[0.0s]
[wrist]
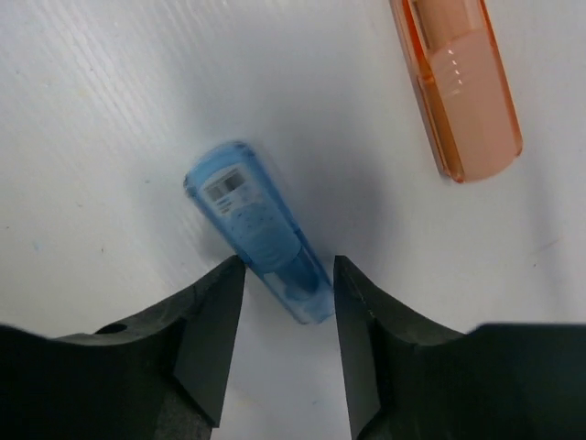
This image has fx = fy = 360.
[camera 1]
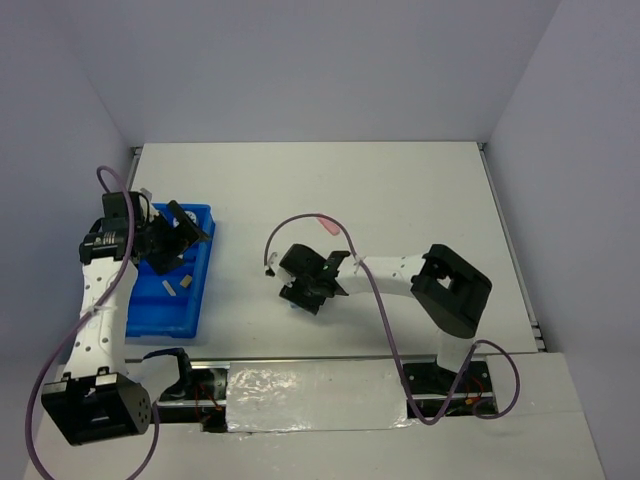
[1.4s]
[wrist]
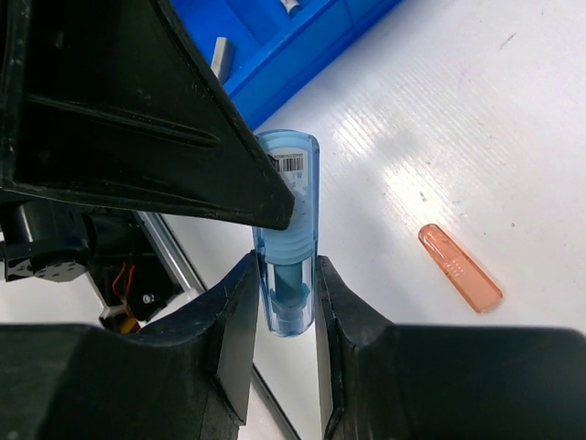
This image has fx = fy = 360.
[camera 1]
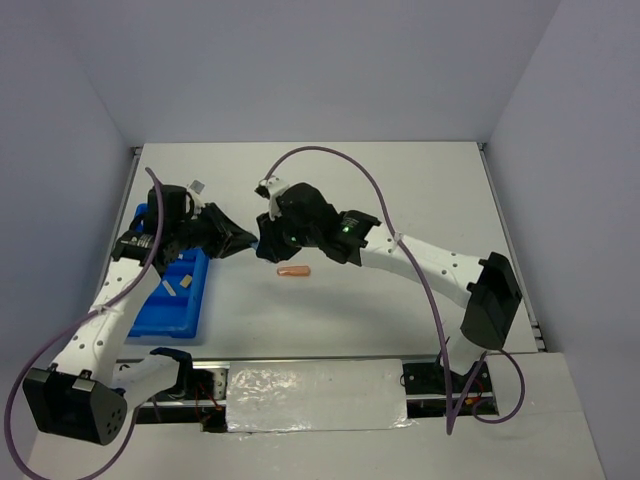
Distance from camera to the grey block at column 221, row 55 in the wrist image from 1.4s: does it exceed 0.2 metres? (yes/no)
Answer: yes
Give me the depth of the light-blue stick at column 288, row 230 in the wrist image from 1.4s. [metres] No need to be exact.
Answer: 0.13 metres
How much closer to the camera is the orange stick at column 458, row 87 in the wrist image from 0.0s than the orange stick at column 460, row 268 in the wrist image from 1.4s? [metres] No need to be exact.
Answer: 0.19 metres
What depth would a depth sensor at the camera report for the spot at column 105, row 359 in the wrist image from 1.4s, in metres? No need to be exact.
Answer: 0.04 metres
